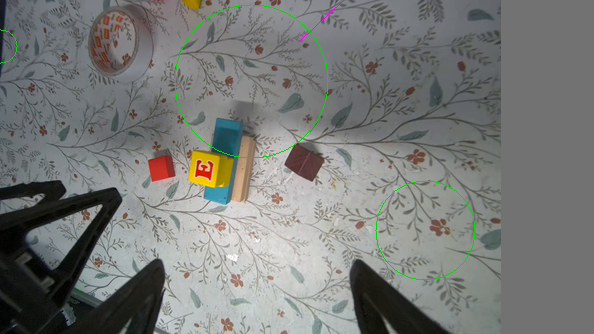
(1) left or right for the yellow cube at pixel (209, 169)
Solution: left
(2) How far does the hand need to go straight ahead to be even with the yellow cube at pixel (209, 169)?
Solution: ~9.2 cm
